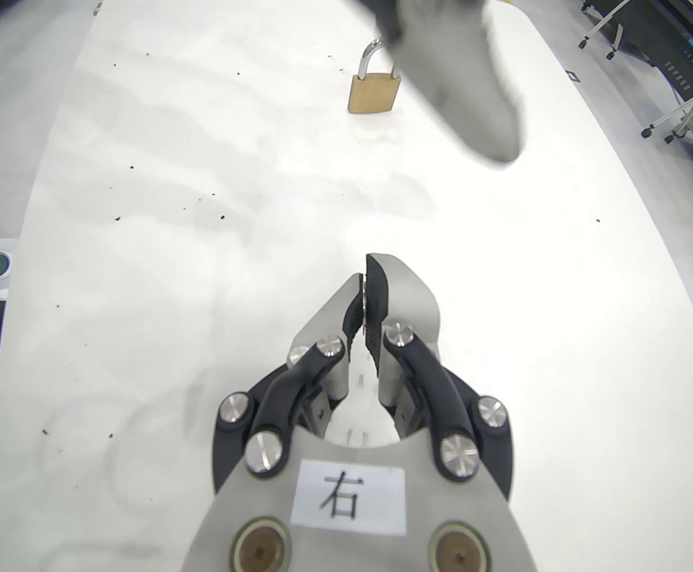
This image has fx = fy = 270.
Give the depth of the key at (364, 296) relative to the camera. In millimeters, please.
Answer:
106 millimeters.
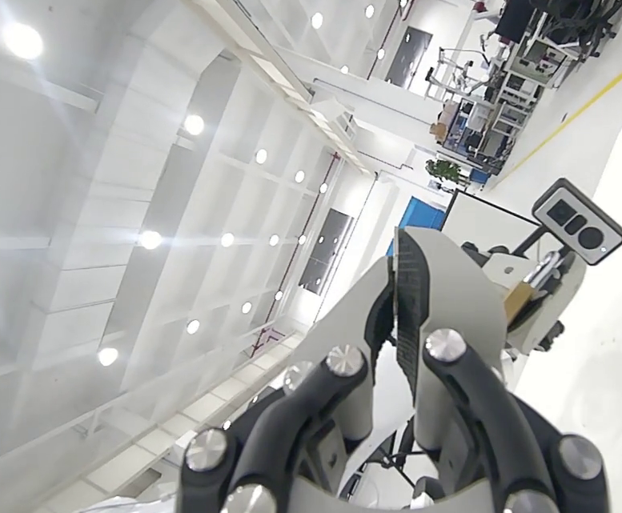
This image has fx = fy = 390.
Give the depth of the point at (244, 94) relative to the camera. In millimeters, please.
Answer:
4753 millimeters.
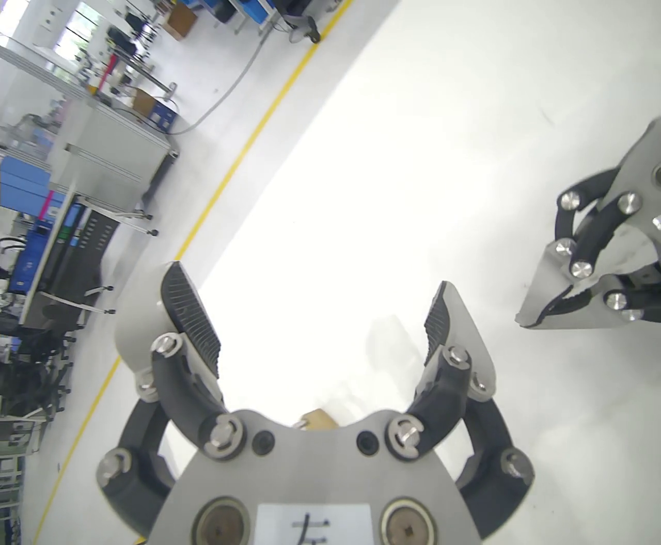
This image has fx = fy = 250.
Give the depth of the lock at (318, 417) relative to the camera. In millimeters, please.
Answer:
259 millimeters.
